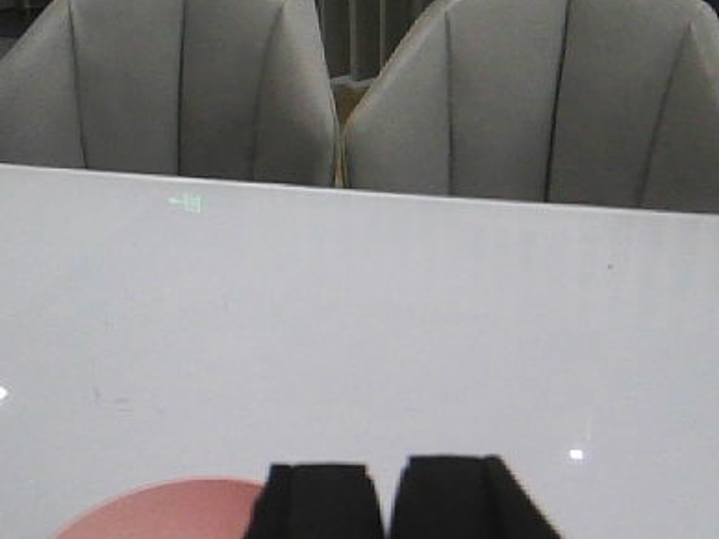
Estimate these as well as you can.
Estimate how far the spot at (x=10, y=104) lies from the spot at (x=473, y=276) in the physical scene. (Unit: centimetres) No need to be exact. 73 cm
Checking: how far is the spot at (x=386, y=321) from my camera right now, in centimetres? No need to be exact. 67 cm
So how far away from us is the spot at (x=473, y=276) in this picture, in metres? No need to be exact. 0.74 m
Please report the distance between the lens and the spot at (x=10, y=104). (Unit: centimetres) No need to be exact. 118 cm
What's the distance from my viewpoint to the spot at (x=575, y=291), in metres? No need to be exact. 0.71 m
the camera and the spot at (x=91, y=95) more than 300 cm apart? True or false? false
